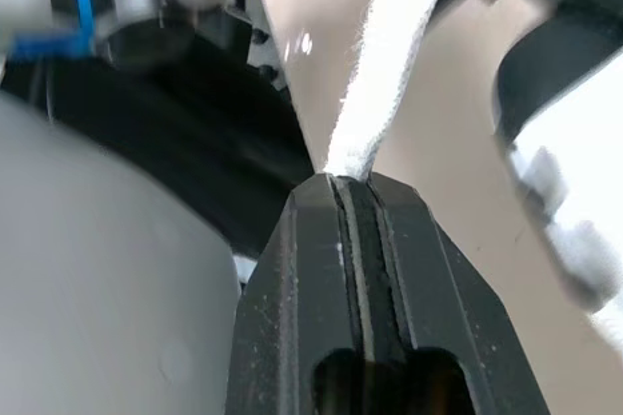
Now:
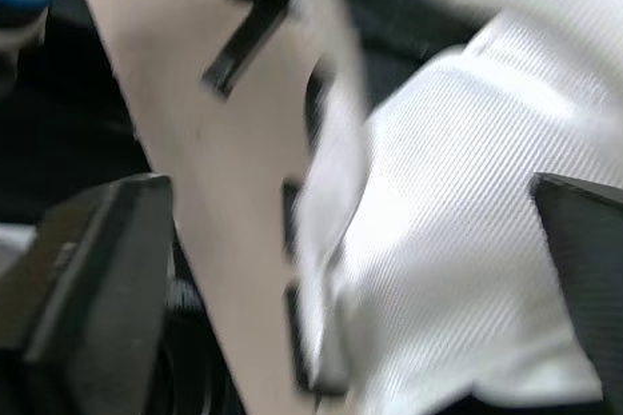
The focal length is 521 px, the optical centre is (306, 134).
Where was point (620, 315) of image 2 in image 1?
on the gripper
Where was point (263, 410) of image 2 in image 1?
hidden
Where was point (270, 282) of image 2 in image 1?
hidden
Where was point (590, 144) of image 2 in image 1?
out of view
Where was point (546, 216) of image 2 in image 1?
on the gripper
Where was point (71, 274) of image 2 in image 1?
on the gripper
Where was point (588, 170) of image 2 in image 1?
out of view
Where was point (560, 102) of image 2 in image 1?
out of view
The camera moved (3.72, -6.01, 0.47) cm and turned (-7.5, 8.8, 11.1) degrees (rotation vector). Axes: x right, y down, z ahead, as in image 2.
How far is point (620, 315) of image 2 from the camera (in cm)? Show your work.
Same point in image 1: it moves with the camera, so can't triangulate
Depth by eye ≈ 7.5 cm
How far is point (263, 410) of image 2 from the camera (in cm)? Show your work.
Same point in image 1: hidden, so can't triangulate
Depth by eye ≈ 22.6 cm
